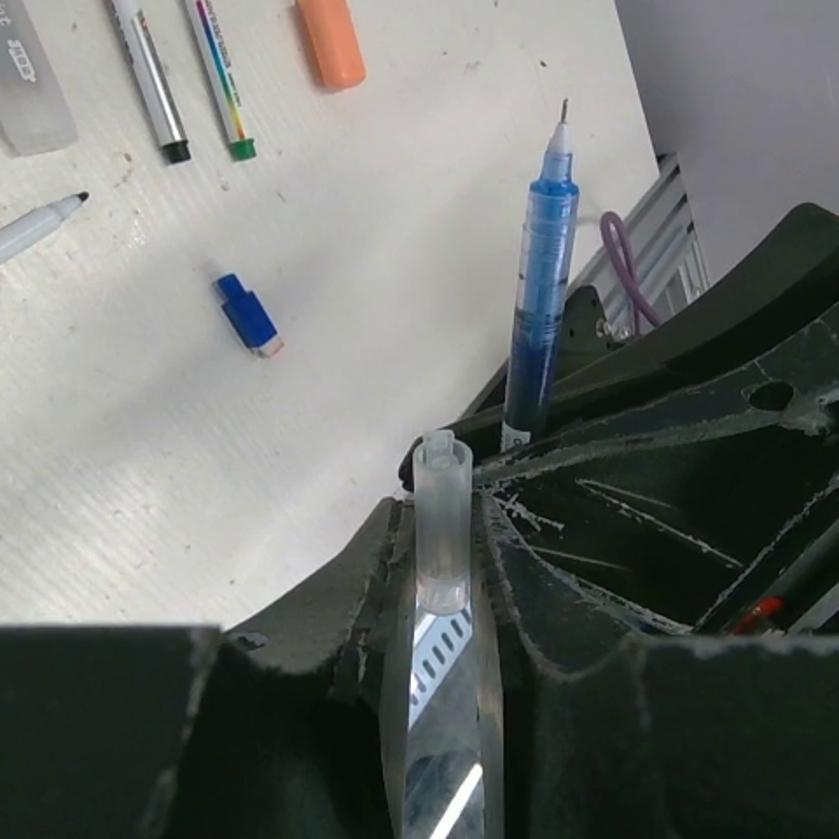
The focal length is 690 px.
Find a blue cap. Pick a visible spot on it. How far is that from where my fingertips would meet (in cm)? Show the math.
Where the fingertips would meet: at (443, 509), depth: about 14.9 cm
Blue cap: at (245, 313), depth: about 30.6 cm
Forward = object depth - fingertip depth = 30.6 - 14.9 = 15.7 cm
Right of the fingertips: about -8.8 cm
Down from the fingertips: about -6.8 cm
Straight-line distance = sqrt(forward^2 + right^2 + down^2) = sqrt(15.7^2 + (-8.8)^2 + (-6.8)^2) = 19.2 cm
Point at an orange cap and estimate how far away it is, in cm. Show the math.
Location: (346, 51)
Opposite edges: (314, 46), (354, 35)
Apparent span = sqrt((354 - 314)^2 + (46 - 35)^2) = 41 px
Real span: about 2.1 cm
Depth = focal length * real span / apparent span = 690 * 2.1 / 41 = 35.3 cm
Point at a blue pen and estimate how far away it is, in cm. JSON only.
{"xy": [553, 196], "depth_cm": 12.3}
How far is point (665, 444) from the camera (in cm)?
14.8
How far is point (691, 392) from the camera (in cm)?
15.3
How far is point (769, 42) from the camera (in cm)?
53.9
